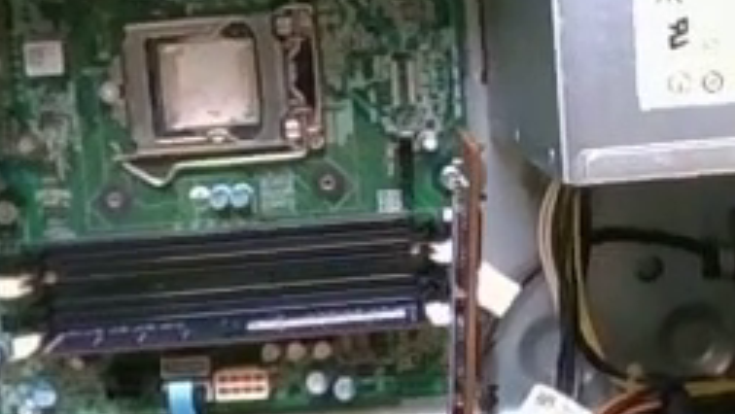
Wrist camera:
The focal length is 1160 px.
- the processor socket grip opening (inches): 3
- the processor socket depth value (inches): 16
